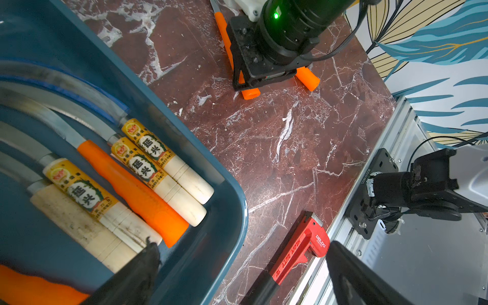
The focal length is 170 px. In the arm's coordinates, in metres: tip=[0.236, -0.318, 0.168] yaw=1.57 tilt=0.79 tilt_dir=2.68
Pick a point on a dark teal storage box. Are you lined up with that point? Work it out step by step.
Dark teal storage box: at (44, 35)
Going straight down, the gripper lands at: (201, 218)
Offset right in the picture ≈ -0.178 m
Offset up in the picture ≈ 0.189 m
Picture right, in the arm's axes = (cos(yaw), sin(yaw)) = (cos(1.57), sin(1.57)) = (0.001, 1.000)
Picture up, in the arm's axes = (-sin(yaw), cos(yaw)) = (-1.000, 0.001)
Move = offset right · picture right + offset up · picture up = -0.178 · (0.001, 1.000) + 0.189 · (-1.000, 0.001) = (-0.189, -0.178) m
Target = tip + move = (0.236, -0.318) + (-0.189, -0.178) = (0.047, -0.496) m
Distance to move = √((-0.189)² + (-0.178)²) = 0.260 m
Lined up (within 0.02 m)? 0.260 ≥ 0.02, so no
